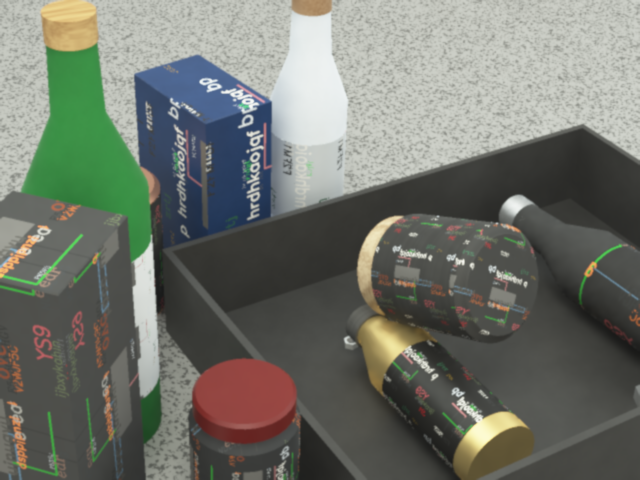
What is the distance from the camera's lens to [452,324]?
0.774 meters

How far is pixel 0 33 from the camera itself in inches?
52.35

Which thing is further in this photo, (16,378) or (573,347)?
(573,347)

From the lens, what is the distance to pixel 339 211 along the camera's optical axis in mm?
933

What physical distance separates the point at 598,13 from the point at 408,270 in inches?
29.52

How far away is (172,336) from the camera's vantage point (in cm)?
89.9

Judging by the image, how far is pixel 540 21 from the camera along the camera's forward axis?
140.3cm

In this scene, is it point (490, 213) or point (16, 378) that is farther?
point (490, 213)

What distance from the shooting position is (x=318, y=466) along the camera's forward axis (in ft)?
2.384

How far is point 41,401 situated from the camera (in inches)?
24.84

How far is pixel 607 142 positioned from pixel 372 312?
290mm

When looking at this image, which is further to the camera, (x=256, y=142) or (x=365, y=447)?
(x=256, y=142)

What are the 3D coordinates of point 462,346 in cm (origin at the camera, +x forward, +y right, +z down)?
(90.0, 10.7, 8.0)

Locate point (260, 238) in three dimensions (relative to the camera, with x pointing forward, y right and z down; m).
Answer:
(0.904, -0.045, -0.001)

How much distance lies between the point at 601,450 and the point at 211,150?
338 millimetres

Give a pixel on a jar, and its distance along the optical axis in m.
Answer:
(244, 423), 0.665 m

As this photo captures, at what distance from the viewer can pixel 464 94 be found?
124.4 centimetres

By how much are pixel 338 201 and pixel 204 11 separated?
545 mm
